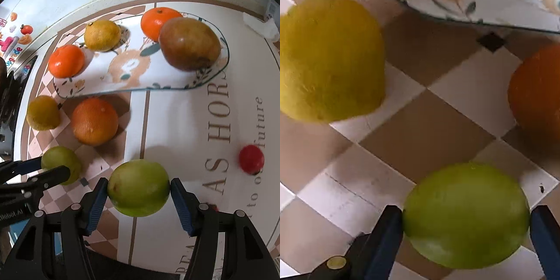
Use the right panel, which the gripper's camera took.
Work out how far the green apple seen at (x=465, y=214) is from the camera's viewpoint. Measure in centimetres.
Estimated at 9.7 centimetres.
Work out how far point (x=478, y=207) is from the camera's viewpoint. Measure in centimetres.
Estimated at 9.7 centimetres.
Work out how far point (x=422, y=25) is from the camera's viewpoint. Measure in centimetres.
Estimated at 15.7 centimetres.
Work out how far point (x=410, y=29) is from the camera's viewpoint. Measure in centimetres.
Estimated at 15.7 centimetres.
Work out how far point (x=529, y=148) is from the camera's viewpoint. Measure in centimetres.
Estimated at 15.7 centimetres.
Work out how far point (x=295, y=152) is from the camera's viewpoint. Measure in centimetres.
Estimated at 15.7 centimetres.
